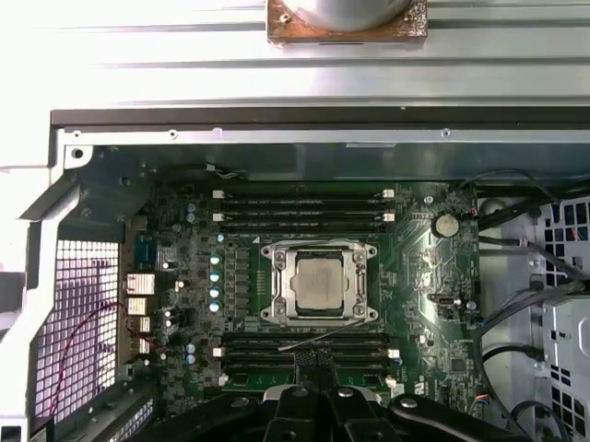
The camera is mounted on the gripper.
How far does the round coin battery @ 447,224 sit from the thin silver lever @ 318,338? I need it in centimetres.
15.1 cm.
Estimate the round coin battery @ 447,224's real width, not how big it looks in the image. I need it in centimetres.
2.5 cm.
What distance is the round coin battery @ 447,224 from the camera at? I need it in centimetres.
32.1 cm.
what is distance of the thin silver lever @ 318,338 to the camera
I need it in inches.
12.5 in.
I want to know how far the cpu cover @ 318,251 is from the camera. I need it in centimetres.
32.3 cm.
